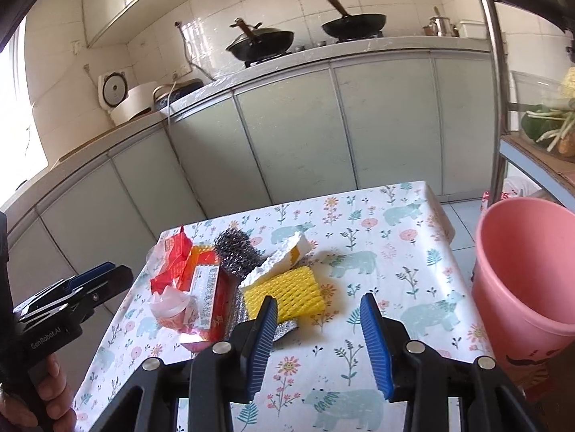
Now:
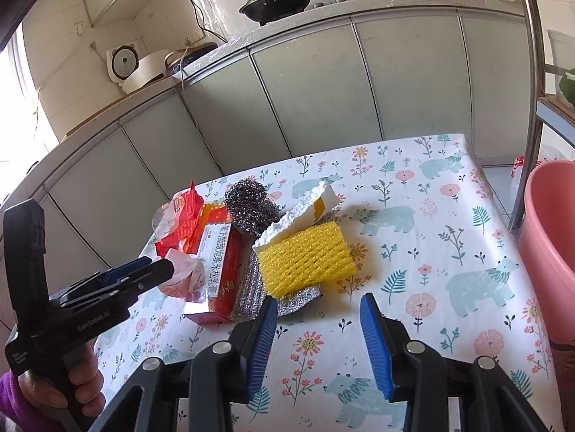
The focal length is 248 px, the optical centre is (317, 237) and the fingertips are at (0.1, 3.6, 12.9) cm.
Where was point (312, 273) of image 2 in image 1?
[289, 309]
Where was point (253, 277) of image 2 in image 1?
[239, 312]
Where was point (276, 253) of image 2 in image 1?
[259, 292]
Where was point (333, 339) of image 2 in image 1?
[308, 362]
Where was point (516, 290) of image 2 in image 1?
[462, 317]
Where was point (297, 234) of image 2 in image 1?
[277, 277]
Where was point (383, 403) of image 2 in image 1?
[351, 410]
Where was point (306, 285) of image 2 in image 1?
[285, 319]
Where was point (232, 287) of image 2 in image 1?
[222, 321]
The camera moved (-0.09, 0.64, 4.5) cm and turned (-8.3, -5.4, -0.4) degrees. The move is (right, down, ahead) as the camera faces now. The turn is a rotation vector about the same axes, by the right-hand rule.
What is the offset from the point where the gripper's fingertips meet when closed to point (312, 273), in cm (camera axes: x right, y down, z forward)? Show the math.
In image 1: (289, 309)
Lens distortion: small
With the camera's turn undone = (289, 309) rotated by (8.3, 5.4, 0.4) degrees = (313, 271)
Shift in y = 271 - 273 = -2 px, too small to triangulate
Estimated depth: about 19.3 cm
Right of the camera = (x - centre x) * depth / focal length = (312 - 317) * 19.3 / 248 = -0.4 cm
Down from the camera = (y - centre y) * depth / focal length = (273 - 237) * 19.3 / 248 = 2.8 cm
From the fingertips = (right, down, depth) - fingertips = (-0.4, 2.8, 19.3) - (0.1, 3.6, 12.9) = (-0.5, -0.8, 6.4) cm
Between the fingers? no
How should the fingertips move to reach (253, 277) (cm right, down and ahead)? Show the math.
In image 1: (239, 312)
Lens distortion: too large to triangulate
Estimated depth: about 22.6 cm
Right of the camera: about -6.1 cm
Down from the camera: about 3.7 cm
From the fingertips = (right, down, depth) - fingertips = (-6.1, 3.7, 22.6) - (0.1, 3.6, 12.9) = (-6.2, 0.1, 9.7) cm
Between the fingers? no
